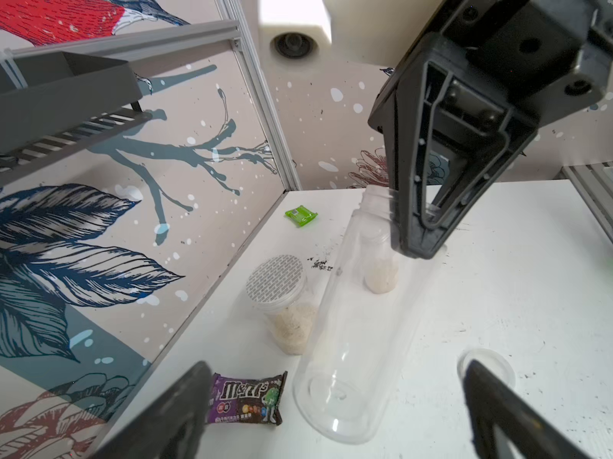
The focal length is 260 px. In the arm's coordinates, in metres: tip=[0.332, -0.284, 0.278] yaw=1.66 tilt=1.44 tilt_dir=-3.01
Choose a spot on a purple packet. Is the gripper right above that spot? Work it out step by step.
Purple packet: pixel (245, 399)
Where the gripper would land: below the picture
Gap right in the picture ≈ -0.186 m
Gap up in the picture ≈ 0.107 m
Picture right, in the arm's axes = (cos(yaw), sin(yaw)) = (cos(1.66), sin(1.66)) = (-0.089, 0.996)
Picture up, in the arm's axes = (-sin(yaw), cos(yaw)) = (-0.996, -0.089)
Move = gap right × picture right + gap up × picture up = -0.186 × (-0.089, 0.996) + 0.107 × (-0.996, -0.089) = (-0.090, -0.195) m
Goal = tip + move = (0.332, -0.284) + (-0.090, -0.195) = (0.242, -0.479) m
Length of the move = √((-0.090)² + (-0.195)²) = 0.215 m
Lined up (within 0.02 m)? 0.215 ≥ 0.02, so no
